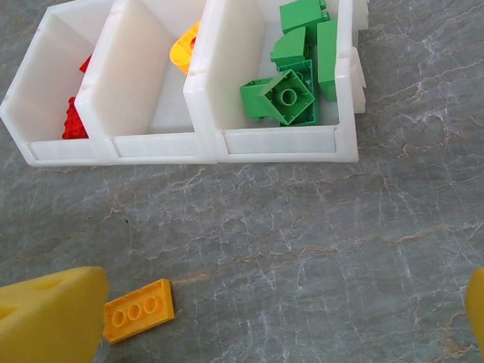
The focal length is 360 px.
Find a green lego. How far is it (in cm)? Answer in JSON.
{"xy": [326, 28], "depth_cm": 31.1}
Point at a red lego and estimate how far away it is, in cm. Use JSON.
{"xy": [74, 126], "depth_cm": 40.2}
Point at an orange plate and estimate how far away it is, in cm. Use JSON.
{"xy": [144, 308], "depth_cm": 29.0}
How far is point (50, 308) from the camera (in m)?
0.072
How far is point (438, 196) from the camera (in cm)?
25.7
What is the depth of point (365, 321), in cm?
24.2
